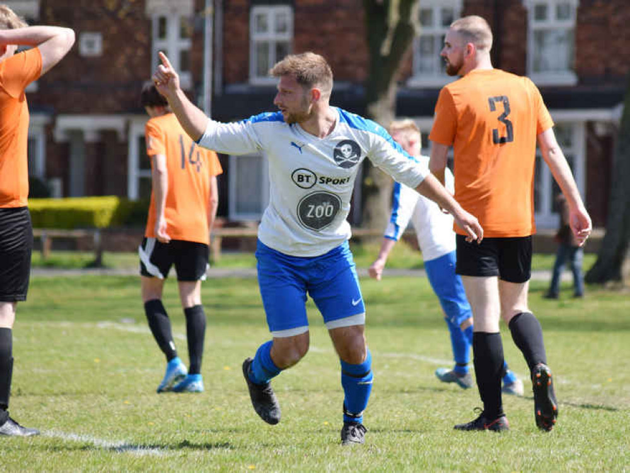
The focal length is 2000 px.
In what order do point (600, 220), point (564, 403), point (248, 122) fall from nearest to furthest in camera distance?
point (248, 122) < point (564, 403) < point (600, 220)

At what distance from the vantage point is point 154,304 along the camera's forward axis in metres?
15.2

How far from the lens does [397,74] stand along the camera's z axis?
48.7 m

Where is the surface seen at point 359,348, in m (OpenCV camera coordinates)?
(0.23, 0.58, 10.45)

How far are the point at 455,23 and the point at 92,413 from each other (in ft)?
11.3

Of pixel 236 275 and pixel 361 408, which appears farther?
pixel 236 275

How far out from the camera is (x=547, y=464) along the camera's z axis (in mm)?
9117

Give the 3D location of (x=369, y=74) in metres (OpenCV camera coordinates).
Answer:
(1.34, -3.96, 48.94)

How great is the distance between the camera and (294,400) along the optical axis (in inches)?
546

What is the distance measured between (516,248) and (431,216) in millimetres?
4363

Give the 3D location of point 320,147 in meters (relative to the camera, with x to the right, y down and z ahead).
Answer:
(0.03, -0.45, 10.03)

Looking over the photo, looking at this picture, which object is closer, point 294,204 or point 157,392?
point 294,204

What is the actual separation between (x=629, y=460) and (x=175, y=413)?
407 cm

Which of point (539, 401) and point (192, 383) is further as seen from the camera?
point (192, 383)

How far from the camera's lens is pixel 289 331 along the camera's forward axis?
1038 cm

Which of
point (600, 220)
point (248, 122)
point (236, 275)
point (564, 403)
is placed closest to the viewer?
point (248, 122)

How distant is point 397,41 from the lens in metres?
46.9

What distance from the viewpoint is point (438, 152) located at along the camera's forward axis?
444 inches

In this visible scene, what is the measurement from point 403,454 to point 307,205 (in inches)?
55.3

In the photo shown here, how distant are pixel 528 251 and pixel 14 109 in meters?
2.98

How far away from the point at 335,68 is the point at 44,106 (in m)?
13.0

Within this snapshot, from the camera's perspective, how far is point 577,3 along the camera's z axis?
191ft

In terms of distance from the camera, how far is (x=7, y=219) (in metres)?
10.9
